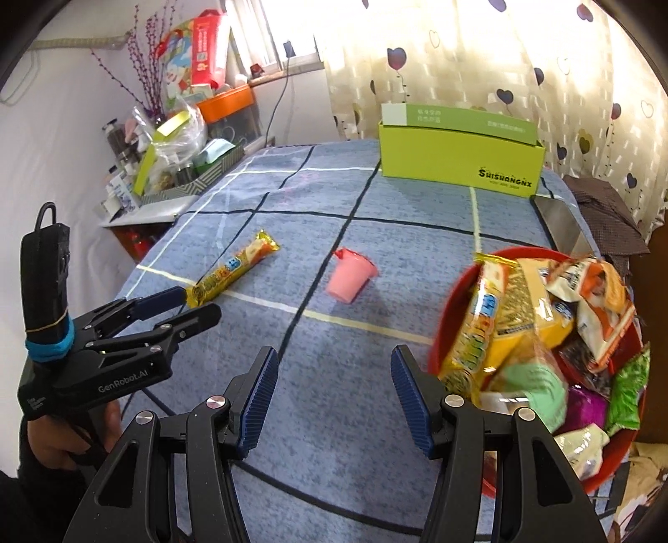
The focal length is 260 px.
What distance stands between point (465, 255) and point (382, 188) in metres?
0.177

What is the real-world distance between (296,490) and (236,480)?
0.169ft

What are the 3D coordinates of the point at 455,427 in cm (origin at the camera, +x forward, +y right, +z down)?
(6.3, 3.7, 4.4)

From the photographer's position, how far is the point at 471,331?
0.131 meters

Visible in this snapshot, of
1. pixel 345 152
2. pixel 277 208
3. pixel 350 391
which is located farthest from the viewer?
pixel 345 152

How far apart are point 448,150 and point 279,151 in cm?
41.3

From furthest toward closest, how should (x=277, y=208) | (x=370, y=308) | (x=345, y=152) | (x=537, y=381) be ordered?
(x=345, y=152)
(x=277, y=208)
(x=370, y=308)
(x=537, y=381)

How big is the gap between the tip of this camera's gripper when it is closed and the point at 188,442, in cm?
8.7

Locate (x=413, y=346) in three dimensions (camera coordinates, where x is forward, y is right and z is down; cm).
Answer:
(20.4, 6.7, 5.2)

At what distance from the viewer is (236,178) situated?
1.671ft

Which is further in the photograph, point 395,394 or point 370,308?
point 370,308

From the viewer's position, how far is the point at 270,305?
10.29 inches

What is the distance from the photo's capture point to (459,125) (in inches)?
10.89

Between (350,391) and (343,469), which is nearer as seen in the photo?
(343,469)

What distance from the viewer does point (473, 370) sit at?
115mm

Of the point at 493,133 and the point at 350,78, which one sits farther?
the point at 350,78

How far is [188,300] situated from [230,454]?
0.248 m

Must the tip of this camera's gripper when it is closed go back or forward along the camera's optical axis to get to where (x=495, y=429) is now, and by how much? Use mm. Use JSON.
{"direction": "back", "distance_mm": 68}

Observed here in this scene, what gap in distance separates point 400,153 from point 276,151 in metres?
0.355

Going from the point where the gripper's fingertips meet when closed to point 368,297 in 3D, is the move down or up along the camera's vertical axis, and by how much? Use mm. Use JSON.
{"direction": "up", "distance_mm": 24}

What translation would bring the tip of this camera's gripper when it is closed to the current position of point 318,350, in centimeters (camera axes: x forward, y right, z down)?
(9.0, -1.4, 2.1)

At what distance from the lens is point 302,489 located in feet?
0.470

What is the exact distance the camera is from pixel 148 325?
0.908 feet

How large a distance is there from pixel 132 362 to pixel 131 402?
200mm

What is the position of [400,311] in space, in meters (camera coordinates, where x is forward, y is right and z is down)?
(0.228, 0.061, 0.025)

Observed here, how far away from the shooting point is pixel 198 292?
0.883 ft

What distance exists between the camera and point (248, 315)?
0.258 meters
